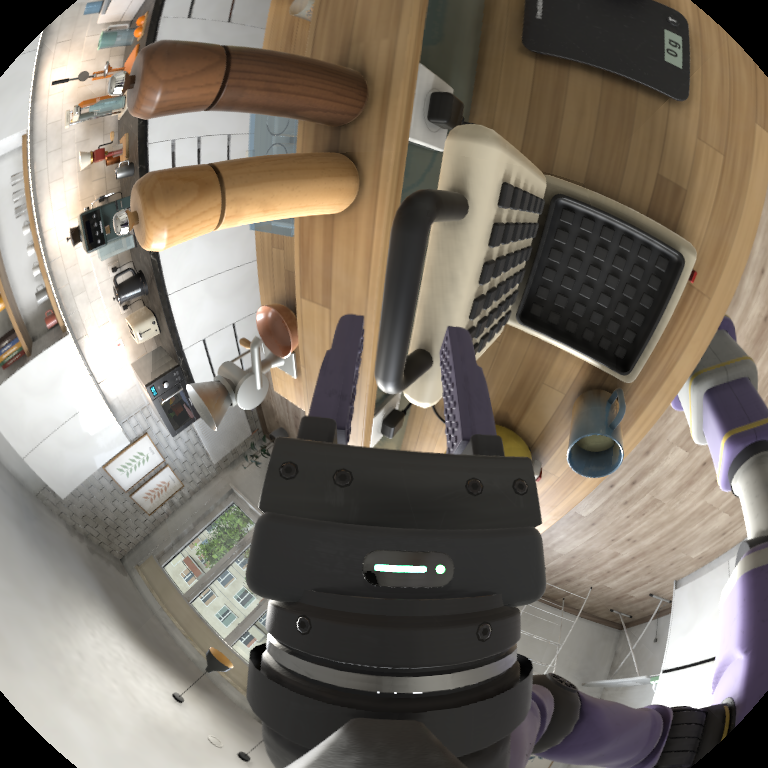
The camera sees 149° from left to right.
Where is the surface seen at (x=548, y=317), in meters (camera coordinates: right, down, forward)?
(0.206, -0.083, 0.325)

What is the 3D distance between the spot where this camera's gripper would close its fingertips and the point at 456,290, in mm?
55

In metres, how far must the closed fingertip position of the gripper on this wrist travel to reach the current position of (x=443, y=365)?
0.022

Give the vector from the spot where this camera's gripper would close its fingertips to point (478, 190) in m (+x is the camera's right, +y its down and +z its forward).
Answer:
(0.039, -0.075, -0.007)

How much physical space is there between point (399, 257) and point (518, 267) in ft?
0.622

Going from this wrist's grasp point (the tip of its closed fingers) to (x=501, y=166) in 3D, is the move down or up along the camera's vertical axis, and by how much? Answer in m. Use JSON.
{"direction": "up", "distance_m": 0.092}

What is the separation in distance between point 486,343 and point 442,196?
0.187 m

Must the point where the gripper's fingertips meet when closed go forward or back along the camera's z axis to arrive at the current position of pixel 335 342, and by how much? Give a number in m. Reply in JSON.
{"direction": "back", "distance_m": 0.019}

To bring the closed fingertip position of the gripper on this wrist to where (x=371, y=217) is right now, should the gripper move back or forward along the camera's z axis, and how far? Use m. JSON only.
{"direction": "forward", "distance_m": 0.087}

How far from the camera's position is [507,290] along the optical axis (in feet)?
0.755

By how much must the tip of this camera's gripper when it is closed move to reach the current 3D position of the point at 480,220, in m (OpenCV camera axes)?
(0.042, -0.064, 0.005)

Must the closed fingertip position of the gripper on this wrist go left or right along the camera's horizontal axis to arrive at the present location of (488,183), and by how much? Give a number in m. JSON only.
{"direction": "right", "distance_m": 0.044}

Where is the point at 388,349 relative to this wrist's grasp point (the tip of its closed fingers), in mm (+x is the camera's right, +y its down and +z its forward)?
(-6, 5, 16)

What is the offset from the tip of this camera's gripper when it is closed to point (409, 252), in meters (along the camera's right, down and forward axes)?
(0.002, -0.032, -0.016)

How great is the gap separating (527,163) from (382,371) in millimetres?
178

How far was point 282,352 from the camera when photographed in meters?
0.716

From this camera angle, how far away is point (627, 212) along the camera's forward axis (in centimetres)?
20.8

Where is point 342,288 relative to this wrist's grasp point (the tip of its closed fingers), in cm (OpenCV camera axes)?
(-4.8, -7.0, 14.4)

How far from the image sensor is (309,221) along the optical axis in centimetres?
24.9

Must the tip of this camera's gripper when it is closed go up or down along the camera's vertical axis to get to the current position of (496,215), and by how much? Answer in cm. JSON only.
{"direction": "up", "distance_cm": 7.5}
